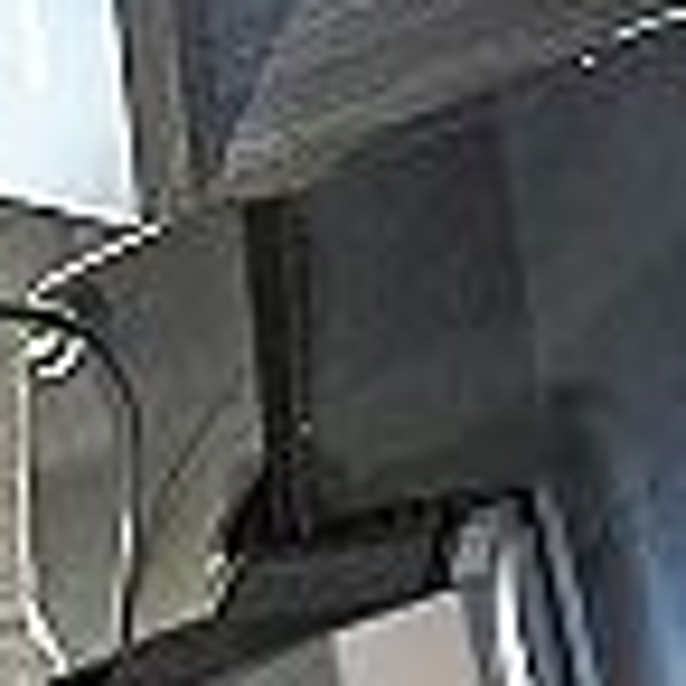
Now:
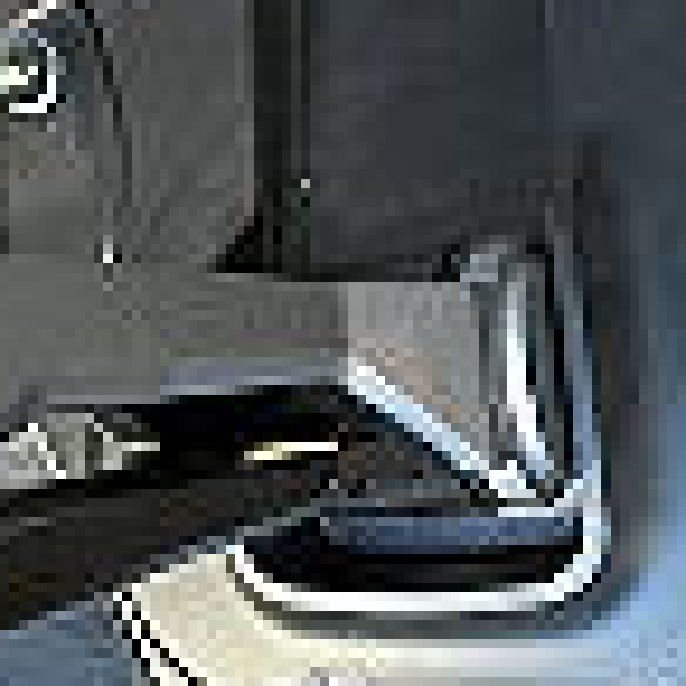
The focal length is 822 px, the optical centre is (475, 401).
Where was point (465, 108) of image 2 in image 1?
[452, 354]
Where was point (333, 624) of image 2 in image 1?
out of view
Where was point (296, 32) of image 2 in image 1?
[293, 285]
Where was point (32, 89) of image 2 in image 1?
[53, 353]
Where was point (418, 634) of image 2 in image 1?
out of view
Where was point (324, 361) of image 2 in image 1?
out of view
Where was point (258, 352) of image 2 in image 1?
out of view
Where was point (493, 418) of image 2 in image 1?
out of view
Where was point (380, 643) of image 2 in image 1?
out of view
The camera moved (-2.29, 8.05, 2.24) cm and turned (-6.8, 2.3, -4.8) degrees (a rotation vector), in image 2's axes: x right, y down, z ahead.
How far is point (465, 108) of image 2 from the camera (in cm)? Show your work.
Match in image 1: (452, 354)
Lens distortion: small
Corrected for the turn = (452, 354) rotated by (6.8, -2.3, 4.8) degrees = (427, 252)
Parallax in y = 252 − 108 = 144 px
Pixels from centre = 252 − 401 = -149 px
Depth = (focal length × move down − pixels from centre × move ahead) ÷ parallax = (822 × 8.05 − (-149) × 2.24) ÷ 144 = (6617.1 − (-333.76)) ÷ 144 = 6950.86 ÷ 144 = 48.3 cm
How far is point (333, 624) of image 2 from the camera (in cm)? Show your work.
Match in image 1: out of view, so can't triangulate
Estimated depth ≈ 45.5 cm
